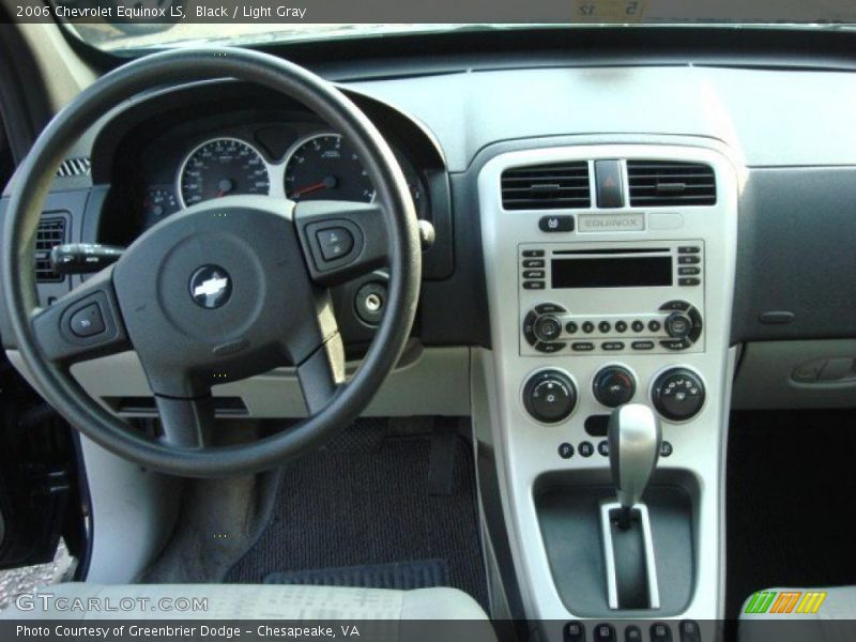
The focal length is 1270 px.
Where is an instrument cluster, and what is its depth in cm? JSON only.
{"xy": [261, 169], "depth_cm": 136.2}
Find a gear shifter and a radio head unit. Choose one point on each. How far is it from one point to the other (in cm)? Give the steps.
Gear shifter: pixel (632, 454), depth ≈ 124.4 cm
Radio head unit: pixel (612, 296), depth ≈ 133.9 cm
Gap across the image ≈ 15.6 cm
Depth gap = 133.9 - 124.4 = 9.5 cm
Distance = √(gap across the image² + depth gap²) = √(15.6² + 9.5²) = 18.3 cm
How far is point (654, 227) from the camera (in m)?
1.324
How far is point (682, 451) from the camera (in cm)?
136.4
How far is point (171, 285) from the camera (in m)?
1.157
